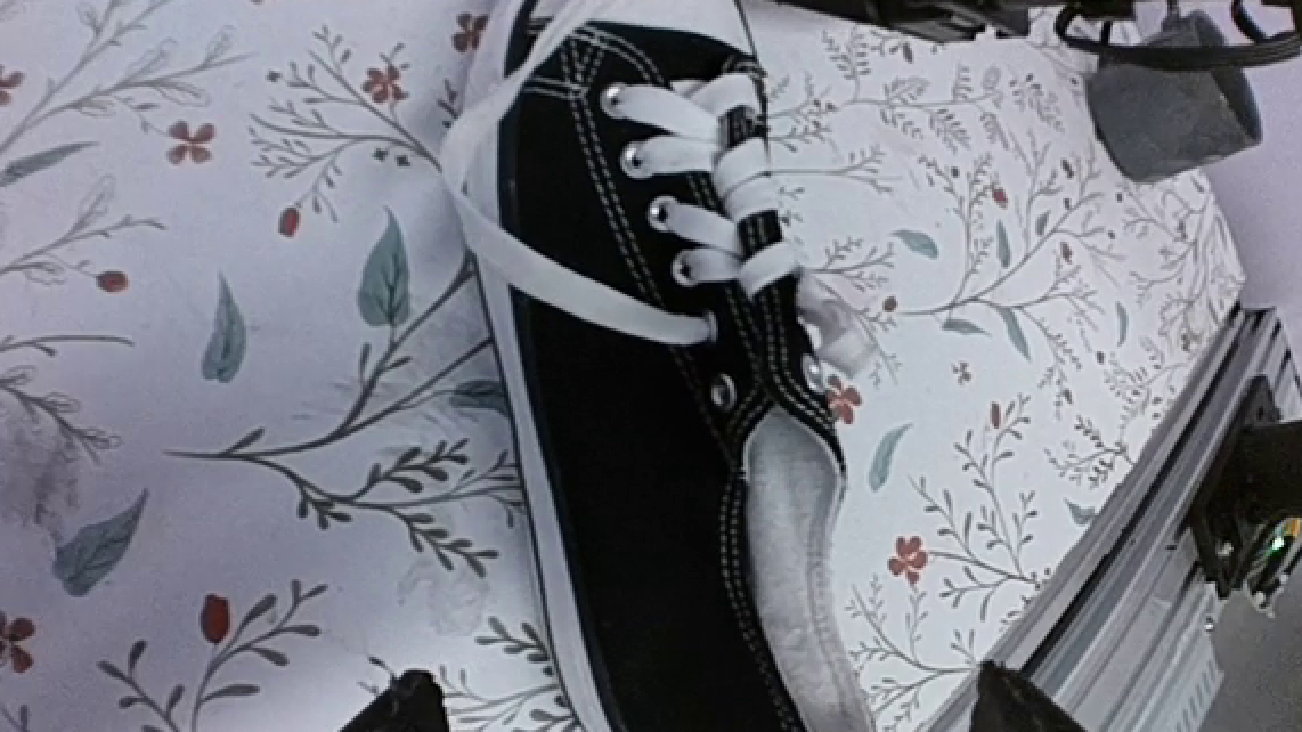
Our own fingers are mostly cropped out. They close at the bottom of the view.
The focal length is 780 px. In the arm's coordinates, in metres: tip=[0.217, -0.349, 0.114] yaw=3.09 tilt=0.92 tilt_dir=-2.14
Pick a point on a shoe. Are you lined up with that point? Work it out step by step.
Shoe: pixel (653, 304)
Spot straight below the gripper: (480, 639)
Offset right in the picture ≈ 0.031 m
Offset up in the picture ≈ 0.086 m
Picture right, in the arm's axes = (cos(yaw), sin(yaw)) = (cos(3.09), sin(3.09)) = (-0.999, 0.052)
Picture up, in the arm's axes = (-sin(yaw), cos(yaw)) = (-0.052, -0.999)
Move = offset right × picture right + offset up × picture up = 0.031 × (-0.999, 0.052) + 0.086 × (-0.052, -0.999) = (-0.035, -0.084) m
New position = tip + move = (0.217, -0.349) + (-0.035, -0.084) = (0.182, -0.433) m
Length of the move = √((-0.035)² + (-0.084)²) = 0.091 m
Lined up (within 0.02 m)? 0.091 ≥ 0.02, so no
